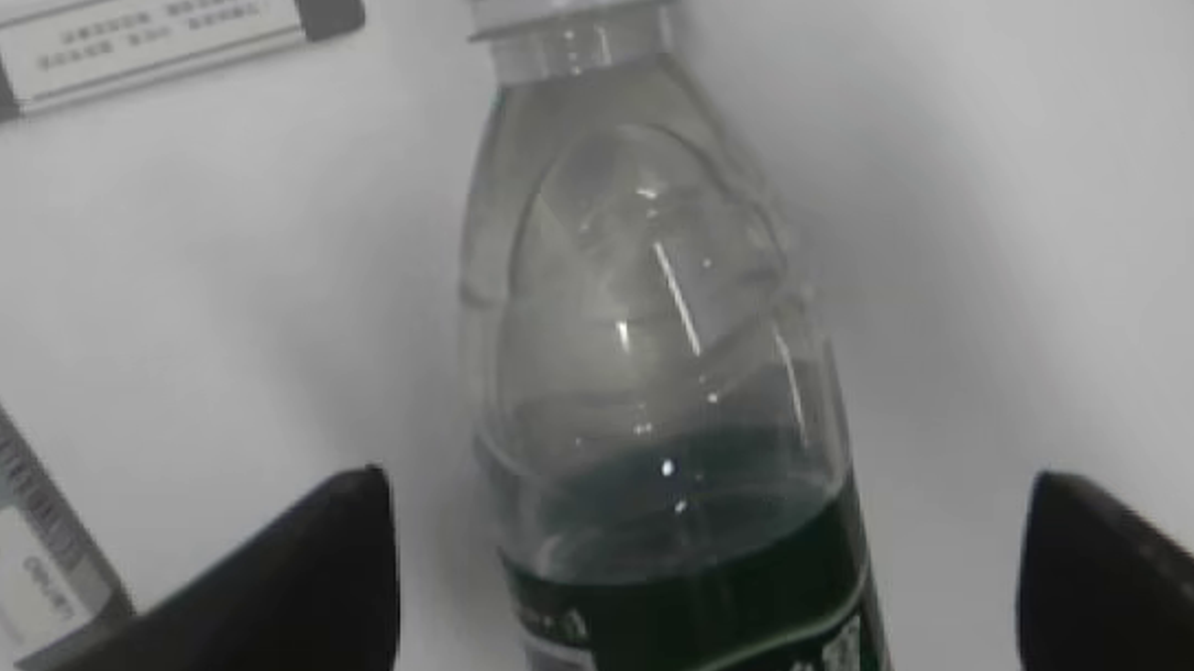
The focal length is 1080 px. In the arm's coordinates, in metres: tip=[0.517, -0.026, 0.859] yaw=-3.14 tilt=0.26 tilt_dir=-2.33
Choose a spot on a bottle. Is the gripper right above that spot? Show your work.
Bottle: pixel (660, 430)
Where the gripper would land: (660, 469)
Error right in the image ≈ 0.001 m
Error up in the image ≈ 0.005 m
Image right, in the arm's axes = (cos(yaw), sin(yaw)) = (cos(-3.14), sin(-3.14)) = (-1.000, -0.002)
Image up, in the arm's axes = (-sin(yaw), cos(yaw)) = (0.002, -1.000)
Move = error right * image right + error up * image up = 0.001 * (-1.000, -0.002) + 0.005 * (0.002, -1.000) = (-0.001, -0.005) m
Target = tip + move = (0.517, -0.026) + (-0.001, -0.005) = (0.516, -0.031) m
Distance to move = sqrt((-0.001)^2 + (-0.005)^2) = 0.005 m
Lined up (within 0.02 m)? 0.005 < 0.02, so yes
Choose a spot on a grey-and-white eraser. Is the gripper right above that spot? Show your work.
Grey-and-white eraser: pixel (93, 45)
Where the gripper would land: (660, 469)
Error right in the image ≈ -0.082 m
Error up in the image ≈ 0.058 m
Image right, in the arm's axes = (cos(yaw), sin(yaw)) = (cos(-3.14), sin(-3.14)) = (-1.000, -0.002)
Image up, in the arm's axes = (-sin(yaw), cos(yaw)) = (0.002, -1.000)
Move = error right * image right + error up * image up = -0.082 * (-1.000, -0.002) + 0.058 * (0.002, -1.000) = (0.082, -0.058) m
Target = tip + move = (0.517, -0.026) + (0.082, -0.058) = (0.599, -0.084) m
Distance to move = sqrt(0.082^2 + (-0.058)^2) = 0.100 m
Lined up (within 0.02 m)? 0.100 >= 0.02, so no
